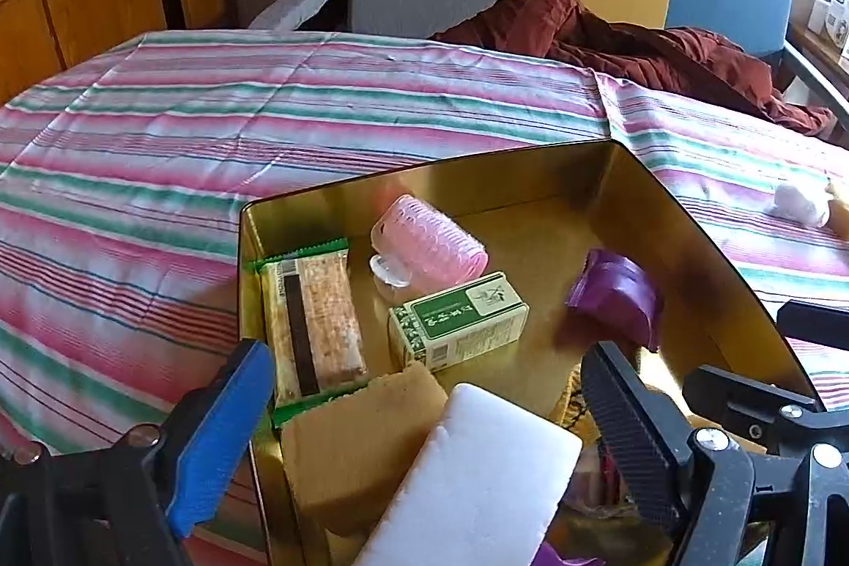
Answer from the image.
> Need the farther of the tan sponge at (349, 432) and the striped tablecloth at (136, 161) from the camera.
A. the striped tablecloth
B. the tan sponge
A. the striped tablecloth
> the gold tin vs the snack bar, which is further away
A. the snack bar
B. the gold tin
B. the gold tin
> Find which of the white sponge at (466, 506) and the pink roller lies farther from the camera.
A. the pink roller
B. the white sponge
A. the pink roller
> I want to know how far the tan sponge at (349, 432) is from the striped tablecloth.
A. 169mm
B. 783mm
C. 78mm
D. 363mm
D. 363mm
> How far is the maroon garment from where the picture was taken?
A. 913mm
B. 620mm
B. 620mm
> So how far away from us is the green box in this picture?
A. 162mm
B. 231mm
B. 231mm
